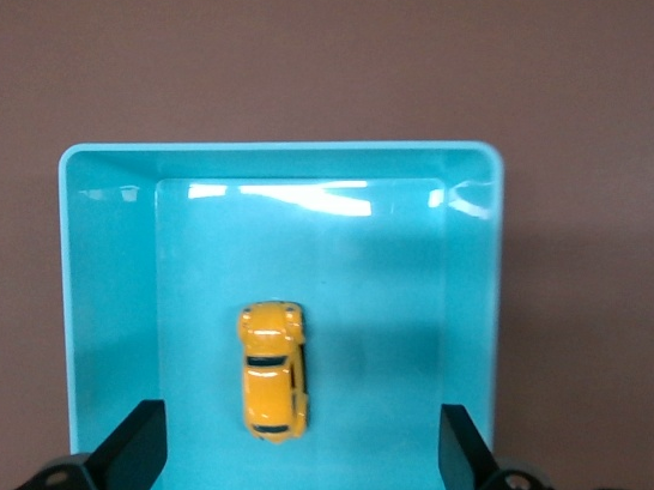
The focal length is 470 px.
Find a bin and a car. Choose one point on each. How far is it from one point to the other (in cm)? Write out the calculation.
Bin: pixel (108, 300), depth ≈ 31.2 cm
Car: pixel (273, 371), depth ≈ 32.8 cm
Offset across the image ≈ 12.1 cm
Depth offset = 32.8 − 31.2 = 1.6 cm
Total distance = √(offset across the image² + depth offset²) = √(12.1² + 1.6²) = 12.2 cm
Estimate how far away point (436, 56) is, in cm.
34.3
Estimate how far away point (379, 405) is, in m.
0.362
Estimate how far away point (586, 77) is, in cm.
33.8
